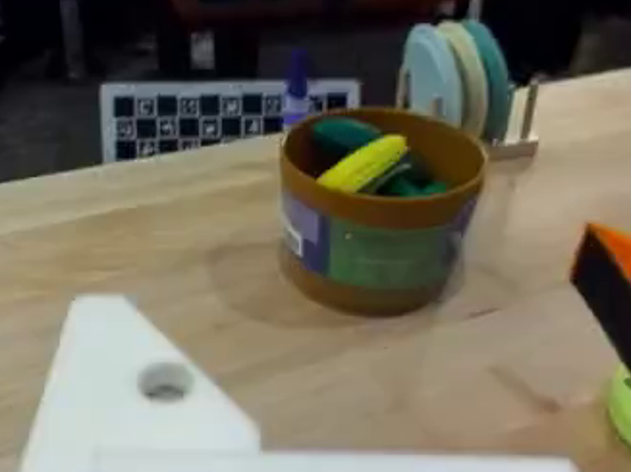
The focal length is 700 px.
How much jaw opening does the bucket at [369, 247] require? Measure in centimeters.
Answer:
about 11.9 cm
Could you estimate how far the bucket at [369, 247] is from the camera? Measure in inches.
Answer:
about 17.5 in
